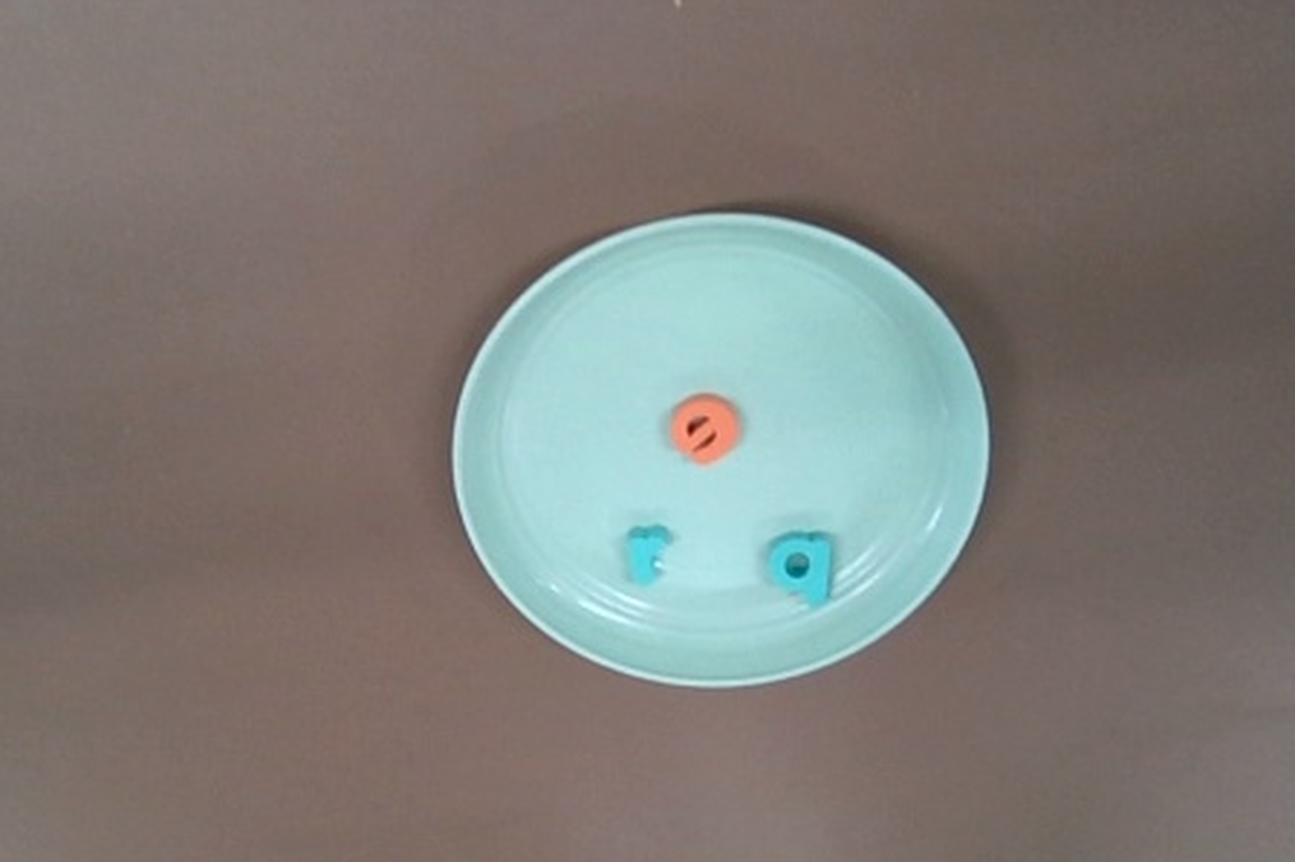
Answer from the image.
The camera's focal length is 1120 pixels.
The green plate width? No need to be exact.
20cm.
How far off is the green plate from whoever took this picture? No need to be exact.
42cm.
